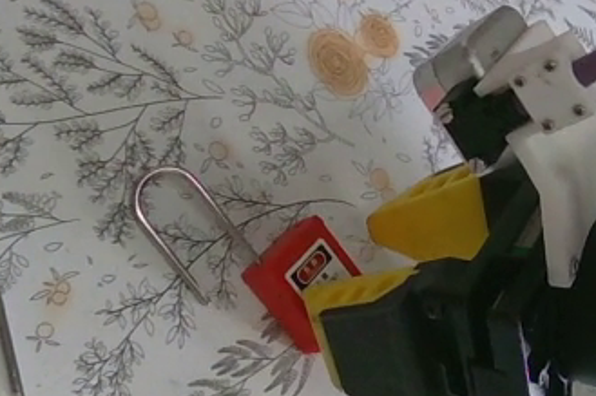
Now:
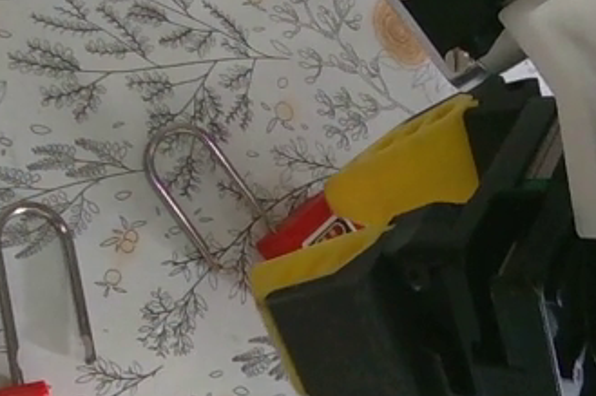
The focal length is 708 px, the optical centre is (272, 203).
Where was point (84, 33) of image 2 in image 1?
[9, 85]
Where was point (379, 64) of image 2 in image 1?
[315, 97]
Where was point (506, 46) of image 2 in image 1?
moved
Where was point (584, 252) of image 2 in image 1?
moved
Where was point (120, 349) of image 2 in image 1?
out of view
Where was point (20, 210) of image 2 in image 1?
out of view
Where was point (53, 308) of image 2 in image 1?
out of view
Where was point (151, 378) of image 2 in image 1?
out of view
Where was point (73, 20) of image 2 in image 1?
out of view
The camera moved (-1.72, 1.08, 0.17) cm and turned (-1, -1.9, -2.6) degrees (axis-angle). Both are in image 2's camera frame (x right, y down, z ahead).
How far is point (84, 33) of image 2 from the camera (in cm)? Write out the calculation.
Match in image 1: (9, 85)
Lens distortion: small
Without the rotation = (9, 85) rotated by (1, 1.9, 2.6) degrees = (40, 63)
Shift in x = 40 − 84 = -44 px
Pixels from centre = 40 − 272 = -232 px
Depth = (focal length × move right − pixels from centre × move ahead) / shift = (708 × (-1.72) − (-232) × 0.17) / (-44) = (-1217.76 − (-39.44)) / (-44) = -1178.32 / (-44) = 26.8 cm
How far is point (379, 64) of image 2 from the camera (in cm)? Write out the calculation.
Match in image 1: (315, 97)
Lens distortion: small
Without the rotation = (315, 97) rotated by (1, 1.9, 2.6) degrees = (344, 87)
Shift in x = 344 − 379 = -35 px
Pixels from centre = 344 − 272 = 72 px
Depth = (focal length × move right − pixels from centre × move ahead) / shift = (708 × (-1.72) − 72 × 0.17) / (-35) = (-1217.76 − 12.24) / (-35) = -1230 / (-35) = 35.1 cm
